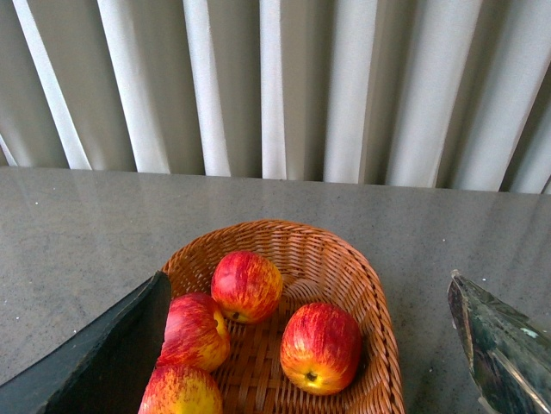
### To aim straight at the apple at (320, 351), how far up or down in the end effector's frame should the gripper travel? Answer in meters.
0.162 meters down.

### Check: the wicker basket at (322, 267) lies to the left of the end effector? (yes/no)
No.

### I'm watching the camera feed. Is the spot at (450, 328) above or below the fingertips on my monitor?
In the image, the spot at (450, 328) is below the fingertips.

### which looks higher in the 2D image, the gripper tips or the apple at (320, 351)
In the 2D image, the gripper tips appear higher than the apple at (320, 351).

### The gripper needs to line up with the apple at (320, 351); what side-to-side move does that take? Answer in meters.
0.027 meters to the right, roughly.

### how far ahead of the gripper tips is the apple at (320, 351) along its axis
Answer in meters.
Approx. 0.103 meters.

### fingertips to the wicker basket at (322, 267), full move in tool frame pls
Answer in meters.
Move 0.049 meters to the right, 0.197 meters down and 0.250 meters forward.

